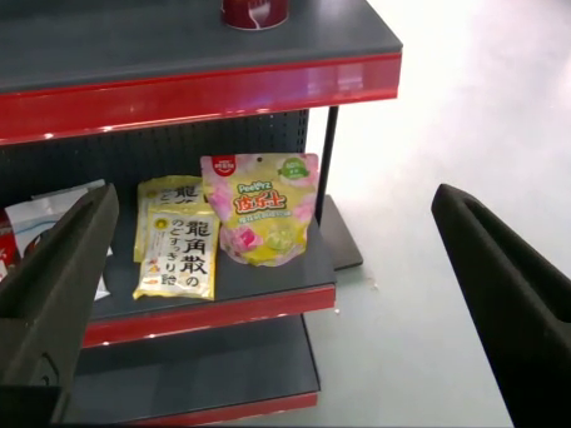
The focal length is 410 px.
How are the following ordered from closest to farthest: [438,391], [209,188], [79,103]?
[79,103], [209,188], [438,391]

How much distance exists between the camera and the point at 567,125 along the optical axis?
6.544ft

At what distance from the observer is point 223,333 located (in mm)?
1086

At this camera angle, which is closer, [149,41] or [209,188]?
[149,41]

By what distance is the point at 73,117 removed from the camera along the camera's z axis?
0.334 m

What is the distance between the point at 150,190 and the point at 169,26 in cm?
46.2

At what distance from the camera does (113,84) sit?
0.331 metres

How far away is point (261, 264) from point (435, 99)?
160.4 cm

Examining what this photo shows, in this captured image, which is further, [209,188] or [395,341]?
[395,341]

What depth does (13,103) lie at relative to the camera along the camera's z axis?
0.319m

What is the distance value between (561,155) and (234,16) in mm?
1918

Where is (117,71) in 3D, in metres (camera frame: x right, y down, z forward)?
(-0.145, -0.122, 0.338)

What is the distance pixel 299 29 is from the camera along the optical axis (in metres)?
0.398

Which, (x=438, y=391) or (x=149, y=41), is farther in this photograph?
(x=438, y=391)

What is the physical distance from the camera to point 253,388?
1.017 m

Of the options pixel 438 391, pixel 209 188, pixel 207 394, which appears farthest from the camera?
pixel 438 391

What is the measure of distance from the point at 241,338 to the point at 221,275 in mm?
426

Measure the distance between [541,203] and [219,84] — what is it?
67.01 inches

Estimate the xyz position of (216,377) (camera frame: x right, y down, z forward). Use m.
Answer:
(-0.178, 0.411, 1.021)

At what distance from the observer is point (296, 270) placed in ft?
2.442

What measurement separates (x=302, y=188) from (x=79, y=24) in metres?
0.370

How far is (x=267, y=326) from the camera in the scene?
3.639ft

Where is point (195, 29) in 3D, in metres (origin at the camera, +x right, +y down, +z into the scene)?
(-0.089, -0.180, 0.394)
